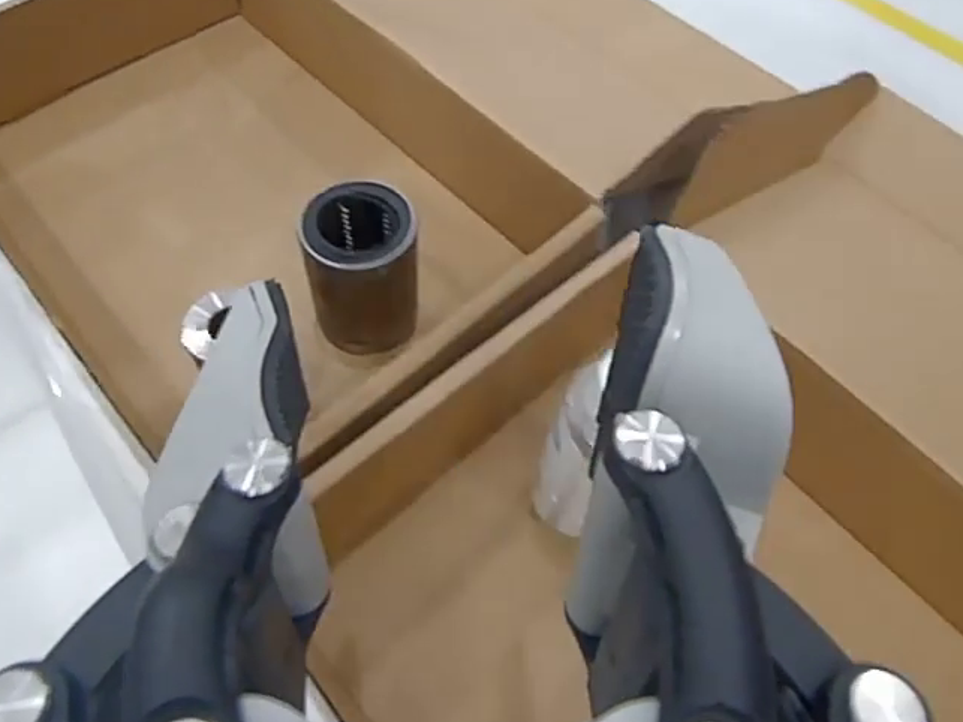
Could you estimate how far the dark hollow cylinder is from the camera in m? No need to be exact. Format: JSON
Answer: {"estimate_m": 0.30}
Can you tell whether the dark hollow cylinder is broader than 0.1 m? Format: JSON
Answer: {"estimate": false}
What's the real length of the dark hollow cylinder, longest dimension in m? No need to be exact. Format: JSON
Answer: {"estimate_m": 0.08}
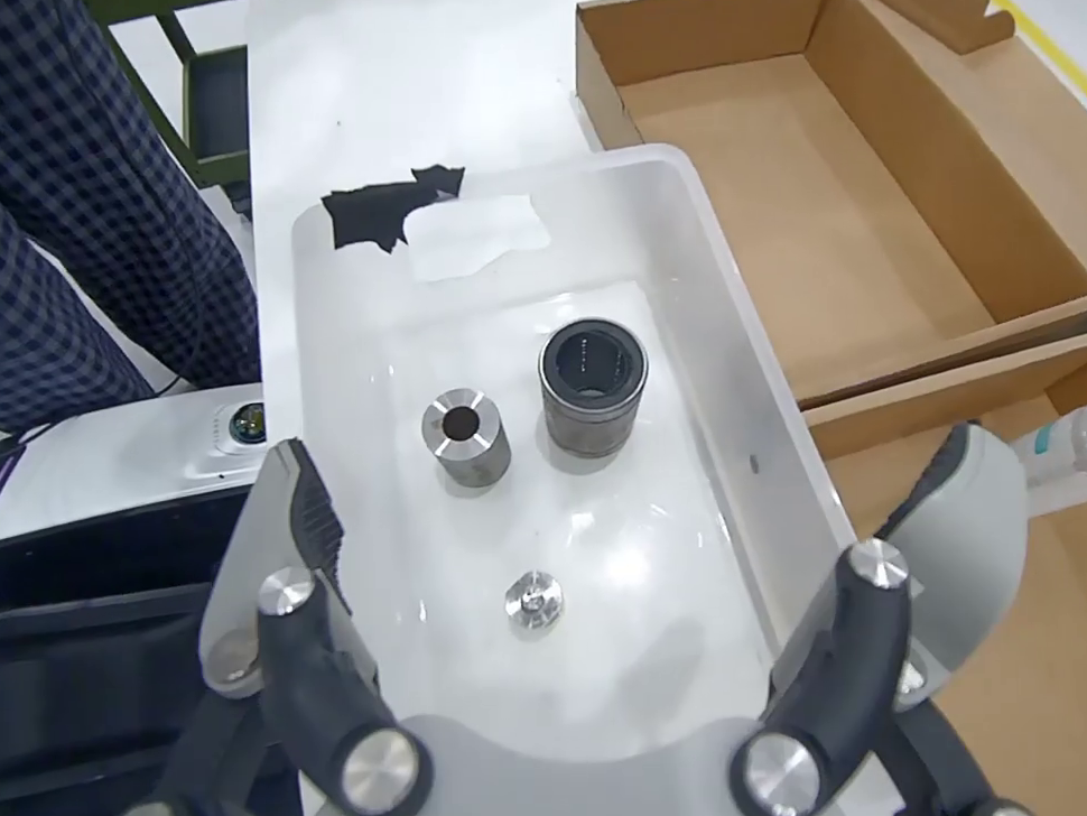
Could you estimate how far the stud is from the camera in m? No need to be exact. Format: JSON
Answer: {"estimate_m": 0.25}
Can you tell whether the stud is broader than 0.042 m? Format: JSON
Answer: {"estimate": false}
